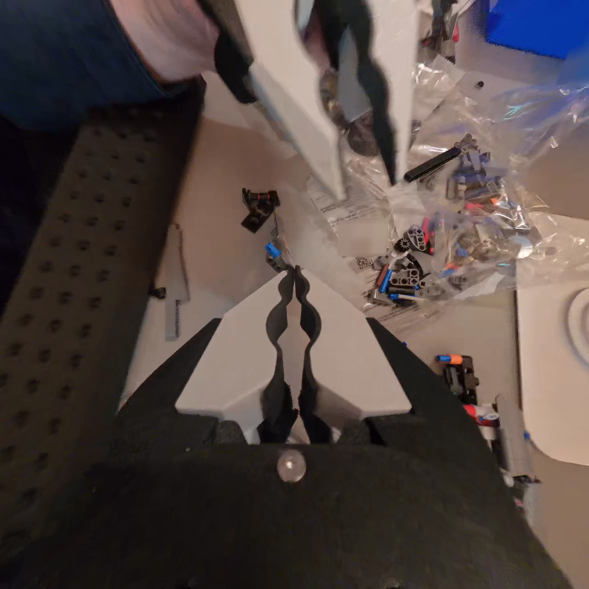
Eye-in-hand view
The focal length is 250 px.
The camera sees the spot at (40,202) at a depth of 30 centimeters.
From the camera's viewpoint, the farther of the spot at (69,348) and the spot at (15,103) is the spot at (15,103).
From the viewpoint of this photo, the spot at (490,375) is 22 centimeters away.
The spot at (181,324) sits 21 centimeters from the camera.
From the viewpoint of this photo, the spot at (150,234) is 21 centimeters away.
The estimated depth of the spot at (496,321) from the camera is 23 centimeters.
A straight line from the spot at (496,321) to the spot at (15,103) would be 50 centimeters long.
